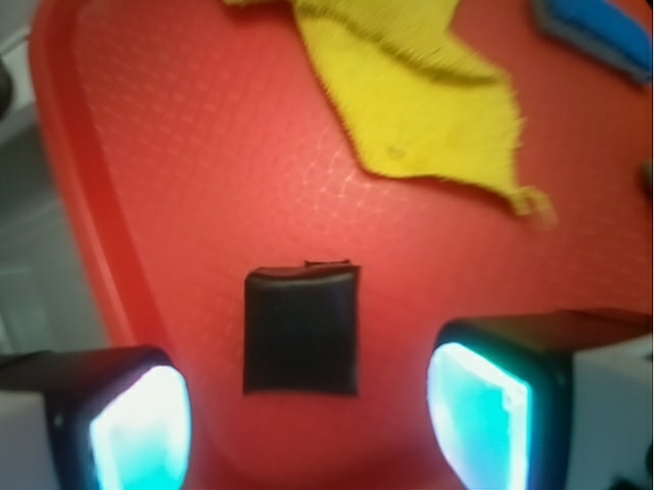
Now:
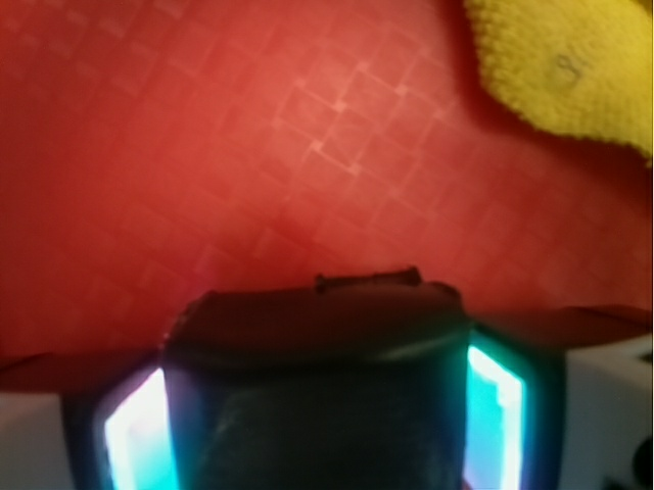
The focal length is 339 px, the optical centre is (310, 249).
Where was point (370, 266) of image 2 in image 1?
[330, 249]
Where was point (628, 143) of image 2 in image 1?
[435, 174]
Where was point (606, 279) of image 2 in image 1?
[449, 238]
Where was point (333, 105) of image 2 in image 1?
[303, 182]
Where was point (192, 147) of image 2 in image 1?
[246, 209]
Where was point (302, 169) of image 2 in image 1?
[294, 211]
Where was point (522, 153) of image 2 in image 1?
[391, 188]
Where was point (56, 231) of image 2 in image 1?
[189, 253]
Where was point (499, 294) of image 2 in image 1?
[393, 253]
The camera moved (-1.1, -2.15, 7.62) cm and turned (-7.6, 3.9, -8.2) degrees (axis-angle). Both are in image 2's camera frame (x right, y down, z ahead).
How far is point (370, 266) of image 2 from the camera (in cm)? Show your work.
Same point in image 1: (330, 249)
Lens distortion: small
With the camera's turn undone = (330, 249) rotated by (7.6, -3.9, 8.2) degrees = (310, 205)
Parallax in y = 205 - 266 = -61 px
Pixels from centre = 205 - 249 = -44 px
Depth = (focal length * move down - pixels from centre * move ahead) / parallax = (339 * (-2.15) - (-44) * 7.62) / (-61) = (-728.85 - (-335.28)) / (-61) = -393.57 / (-61) = 6.5 cm
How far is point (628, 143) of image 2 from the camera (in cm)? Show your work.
Same point in image 1: (435, 174)
Lens distortion: too large to triangulate
Depth ≈ 5.3 cm
